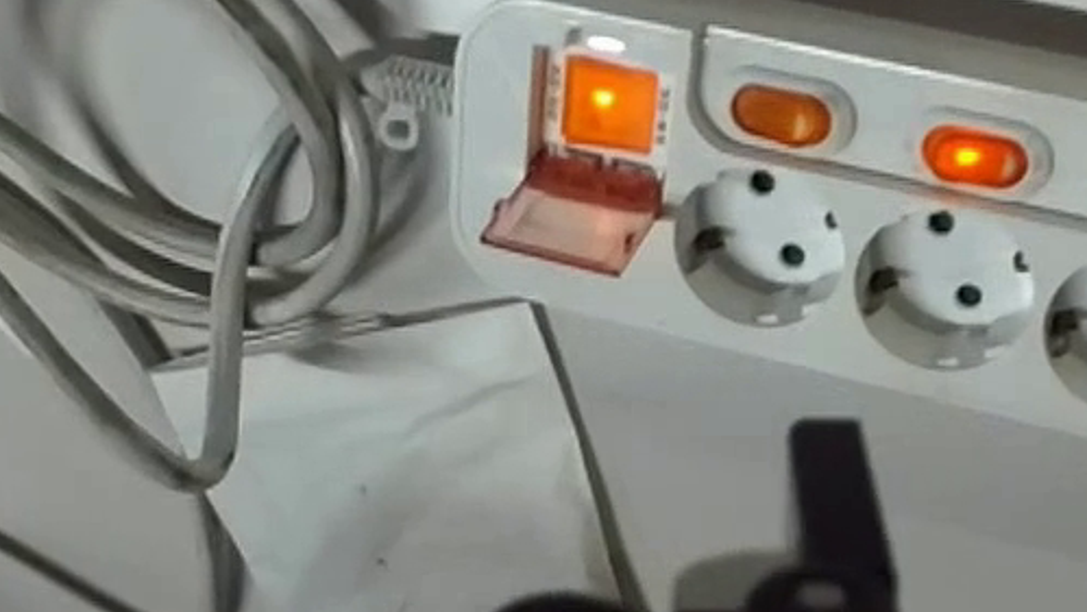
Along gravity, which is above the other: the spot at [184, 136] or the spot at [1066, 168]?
The spot at [1066, 168].
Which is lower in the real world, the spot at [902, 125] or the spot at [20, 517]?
The spot at [20, 517].
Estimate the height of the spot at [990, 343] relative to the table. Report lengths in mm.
Roughly 30 mm.
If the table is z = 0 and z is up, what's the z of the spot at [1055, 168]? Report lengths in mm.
Roughly 34 mm.
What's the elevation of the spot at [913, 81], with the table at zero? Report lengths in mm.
Roughly 33 mm.
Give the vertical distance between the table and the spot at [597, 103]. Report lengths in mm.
Roughly 33 mm.
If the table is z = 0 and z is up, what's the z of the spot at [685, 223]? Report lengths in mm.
Roughly 33 mm.
